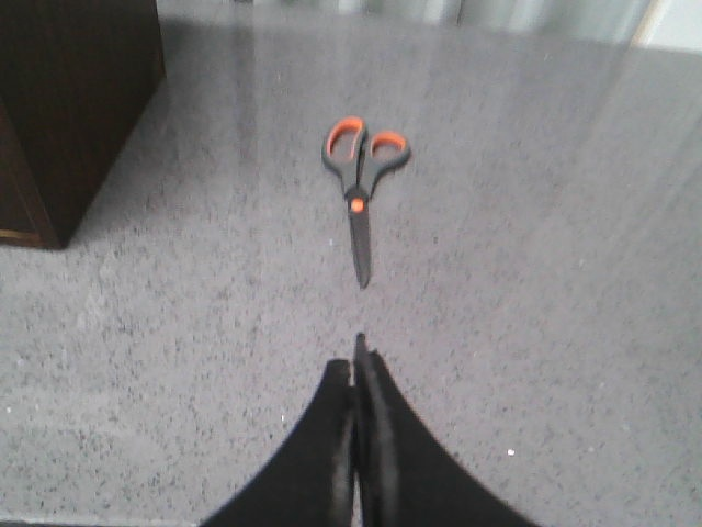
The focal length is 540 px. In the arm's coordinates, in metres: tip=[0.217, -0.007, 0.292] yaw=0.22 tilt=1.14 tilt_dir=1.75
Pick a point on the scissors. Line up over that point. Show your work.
Scissors: at (360, 186)
Going straight down, the gripper lands: below the image
Error right in the image ≈ 0.021 m
Error up in the image ≈ 0.295 m
Image right, in the arm's axes = (cos(yaw), sin(yaw)) = (cos(0.22), sin(0.22)) = (0.976, 0.218)
Image up, in the arm's axes = (-sin(yaw), cos(yaw)) = (-0.218, 0.976)
Move = error right × image right + error up × image up = 0.021 × (0.976, 0.218) + 0.295 × (-0.218, 0.976) = (-0.044, 0.292) m
New position = tip + move = (0.217, -0.007) + (-0.044, 0.292) = (0.173, 0.285) m
Distance to move = √((-0.044)² + 0.292²) = 0.295 m
Already lined up (within 0.02 m)? 0.295 ≥ 0.02, so no
